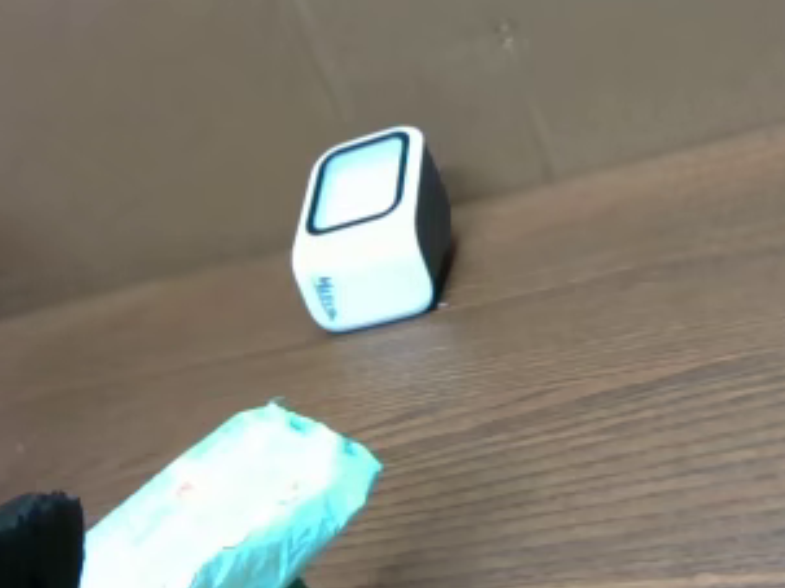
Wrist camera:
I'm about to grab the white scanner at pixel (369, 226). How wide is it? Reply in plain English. That'd be about 10.8cm.
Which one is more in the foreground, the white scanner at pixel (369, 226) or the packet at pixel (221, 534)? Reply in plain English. The packet sits closer.
